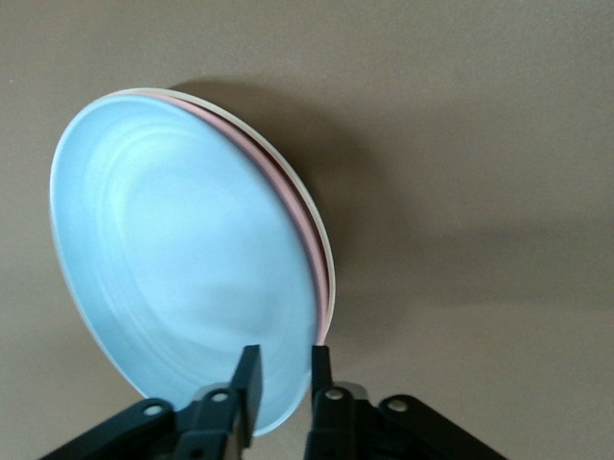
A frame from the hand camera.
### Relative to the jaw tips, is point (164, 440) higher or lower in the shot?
lower

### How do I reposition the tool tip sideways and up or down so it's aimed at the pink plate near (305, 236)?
right: 0.9 cm and up: 5.7 cm

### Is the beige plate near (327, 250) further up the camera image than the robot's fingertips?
yes

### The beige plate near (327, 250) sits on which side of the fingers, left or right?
right

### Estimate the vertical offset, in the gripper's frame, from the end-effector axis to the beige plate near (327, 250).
up: 4.8 cm

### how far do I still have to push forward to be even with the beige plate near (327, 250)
2.1 cm

